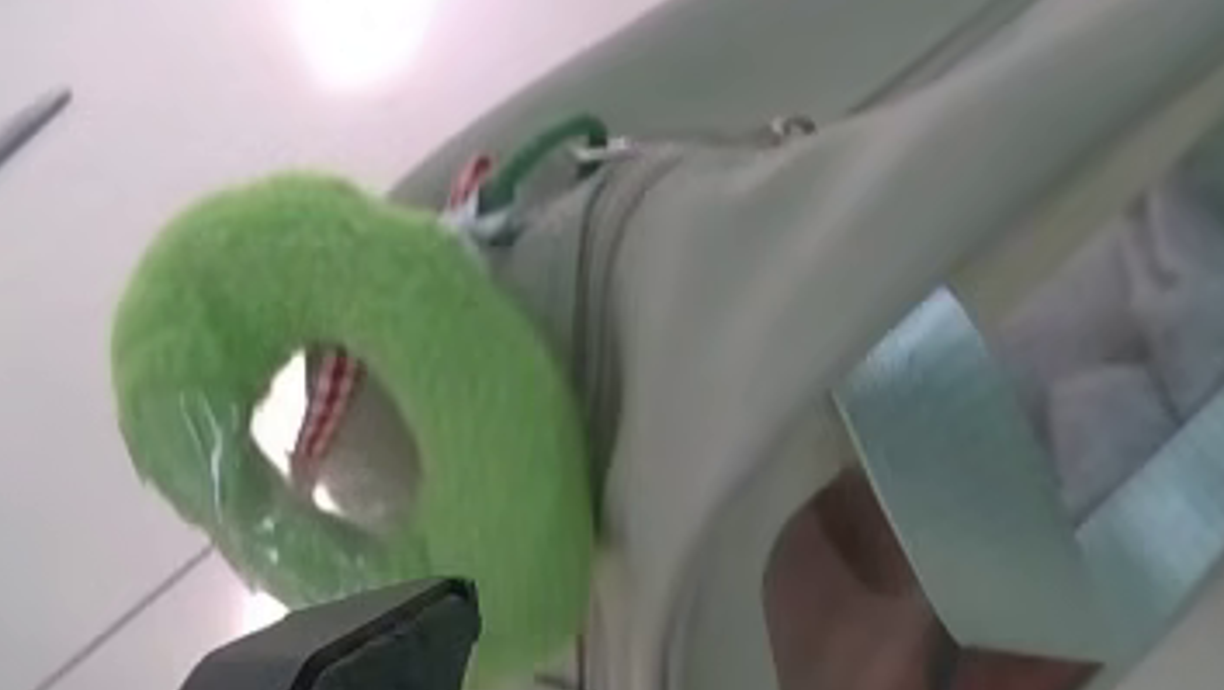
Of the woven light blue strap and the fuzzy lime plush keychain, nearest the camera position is the fuzzy lime plush keychain.
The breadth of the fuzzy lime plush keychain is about 7.5 cm.
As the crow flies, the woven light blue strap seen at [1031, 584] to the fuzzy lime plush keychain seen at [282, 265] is 11.9 cm.
